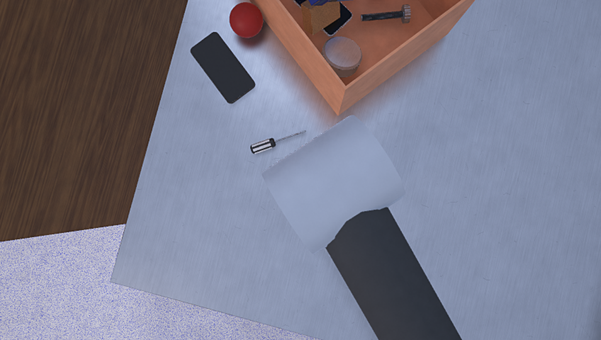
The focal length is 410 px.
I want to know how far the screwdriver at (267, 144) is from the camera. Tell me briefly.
Roughly 880 millimeters.
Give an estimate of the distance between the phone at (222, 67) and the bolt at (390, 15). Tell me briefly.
Approximately 379 millimeters.
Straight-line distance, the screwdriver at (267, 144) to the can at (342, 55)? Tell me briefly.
My estimate is 242 millimeters.
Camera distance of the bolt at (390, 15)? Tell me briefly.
I'd estimate 882 millimeters.
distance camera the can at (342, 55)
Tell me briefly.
I'd estimate 847 millimeters.
